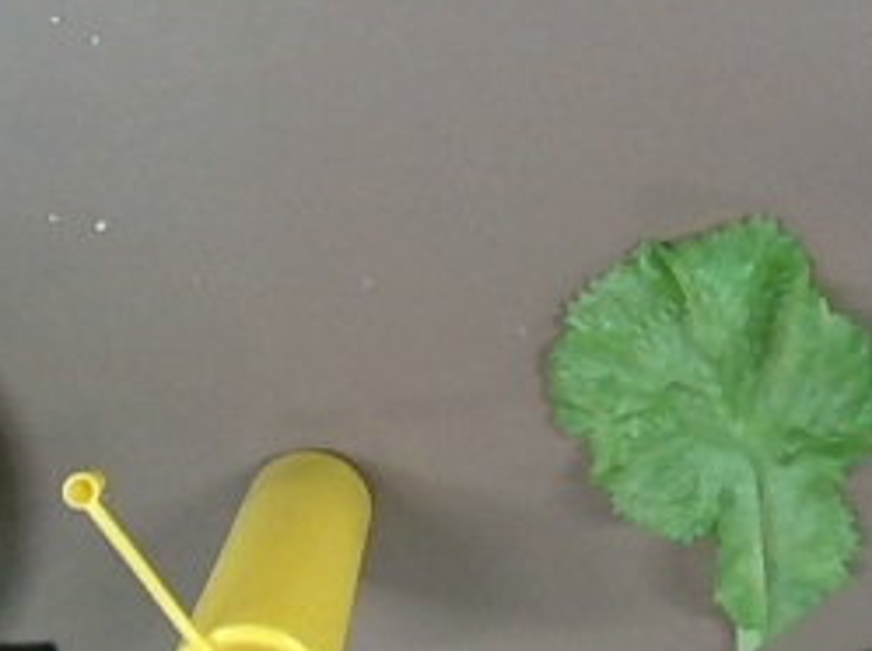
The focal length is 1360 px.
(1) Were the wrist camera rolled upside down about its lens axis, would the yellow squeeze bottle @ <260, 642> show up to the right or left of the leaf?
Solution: right
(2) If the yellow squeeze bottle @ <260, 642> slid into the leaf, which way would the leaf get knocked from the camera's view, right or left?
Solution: right
